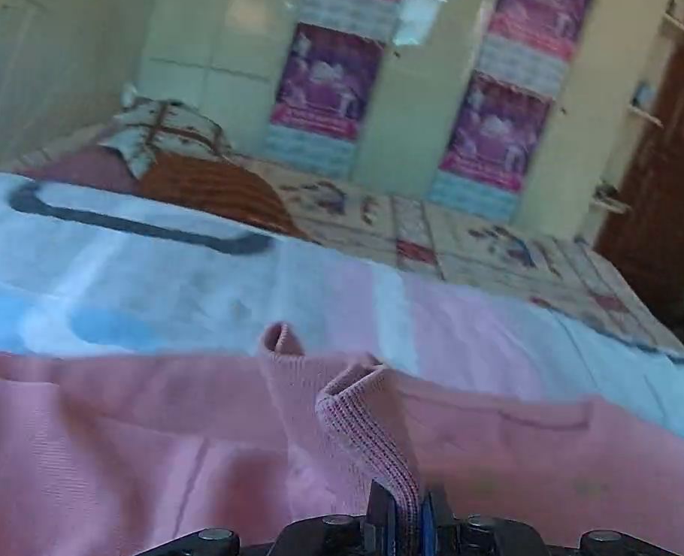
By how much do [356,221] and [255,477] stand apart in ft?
4.44

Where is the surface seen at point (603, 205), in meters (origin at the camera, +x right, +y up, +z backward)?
(1.294, 0.398, -2.602)

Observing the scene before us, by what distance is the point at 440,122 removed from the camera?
7.492 ft

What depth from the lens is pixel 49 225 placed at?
0.39 meters

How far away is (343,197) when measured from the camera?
1.71 metres

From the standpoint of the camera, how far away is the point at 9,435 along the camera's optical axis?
19.7 cm

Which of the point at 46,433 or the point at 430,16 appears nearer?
the point at 46,433

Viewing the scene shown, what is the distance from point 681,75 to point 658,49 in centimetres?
24.6

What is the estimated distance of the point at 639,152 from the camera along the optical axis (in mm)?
2742

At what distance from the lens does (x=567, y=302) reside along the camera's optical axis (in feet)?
4.63

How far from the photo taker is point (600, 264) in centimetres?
183.7

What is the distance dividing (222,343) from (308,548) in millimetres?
236

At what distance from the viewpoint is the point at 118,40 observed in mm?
1809

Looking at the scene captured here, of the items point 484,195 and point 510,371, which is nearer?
point 510,371

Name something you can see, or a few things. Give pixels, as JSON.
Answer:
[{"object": "ribbed cuff", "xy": [367, 434]}]

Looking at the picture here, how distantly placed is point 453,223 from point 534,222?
0.87 m

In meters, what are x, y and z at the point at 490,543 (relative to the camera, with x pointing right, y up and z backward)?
(0.026, -0.047, -0.091)

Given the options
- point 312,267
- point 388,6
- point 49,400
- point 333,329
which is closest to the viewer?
point 49,400
